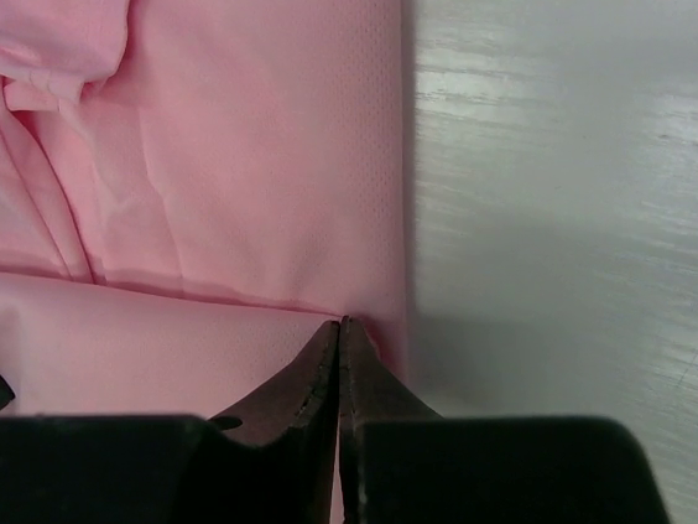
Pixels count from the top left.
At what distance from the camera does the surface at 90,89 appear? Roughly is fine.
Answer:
Around 159 millimetres.
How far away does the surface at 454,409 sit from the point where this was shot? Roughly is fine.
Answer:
The surface at 454,409 sits about 143 millimetres away.
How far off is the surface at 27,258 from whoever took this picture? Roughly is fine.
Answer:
201 millimetres.
